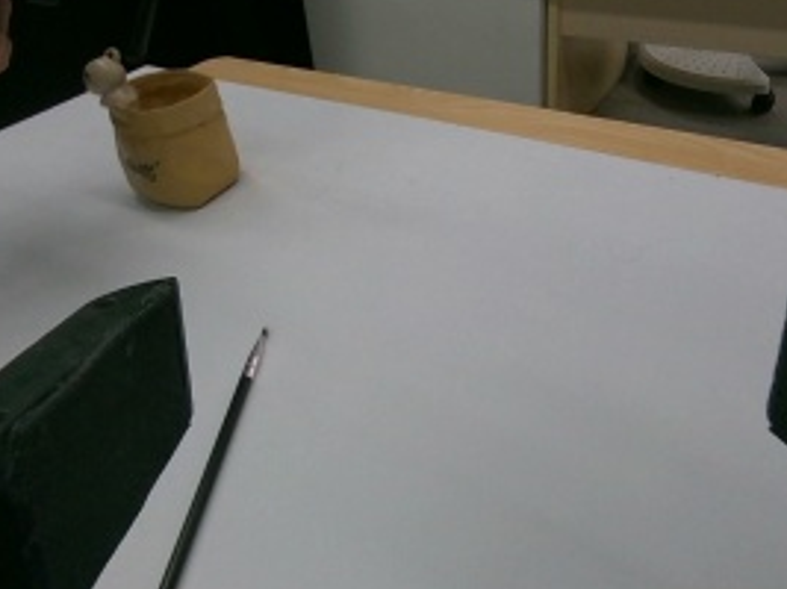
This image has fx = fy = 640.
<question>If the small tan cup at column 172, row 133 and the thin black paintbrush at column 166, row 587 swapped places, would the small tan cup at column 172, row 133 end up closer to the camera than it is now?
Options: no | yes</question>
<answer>yes</answer>
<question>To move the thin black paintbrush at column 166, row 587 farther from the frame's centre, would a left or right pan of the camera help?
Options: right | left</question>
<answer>right</answer>
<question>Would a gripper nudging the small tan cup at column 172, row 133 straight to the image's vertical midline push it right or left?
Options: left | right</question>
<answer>right</answer>
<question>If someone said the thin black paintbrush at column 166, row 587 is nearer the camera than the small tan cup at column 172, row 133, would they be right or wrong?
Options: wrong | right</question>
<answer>right</answer>
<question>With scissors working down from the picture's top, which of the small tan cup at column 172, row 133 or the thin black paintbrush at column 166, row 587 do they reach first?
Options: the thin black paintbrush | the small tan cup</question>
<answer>the small tan cup</answer>
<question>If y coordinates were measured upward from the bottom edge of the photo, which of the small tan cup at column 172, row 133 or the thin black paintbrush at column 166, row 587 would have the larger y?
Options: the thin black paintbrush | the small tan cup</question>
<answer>the small tan cup</answer>
